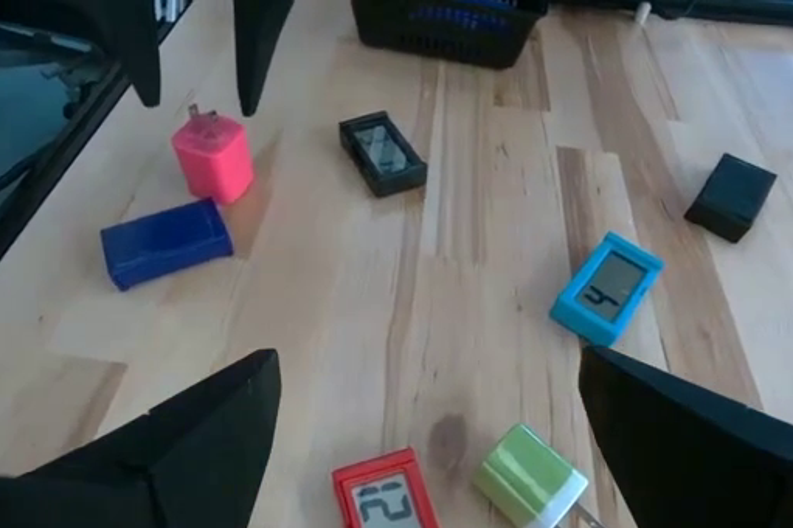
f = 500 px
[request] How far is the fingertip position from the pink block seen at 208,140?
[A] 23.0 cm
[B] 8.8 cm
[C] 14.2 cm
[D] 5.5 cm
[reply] [A] 23.0 cm
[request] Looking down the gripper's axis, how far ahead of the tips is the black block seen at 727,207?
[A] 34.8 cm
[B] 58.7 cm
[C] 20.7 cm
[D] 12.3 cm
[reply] [C] 20.7 cm
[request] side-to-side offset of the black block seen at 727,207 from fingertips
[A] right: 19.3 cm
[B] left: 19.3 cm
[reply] [A] right: 19.3 cm
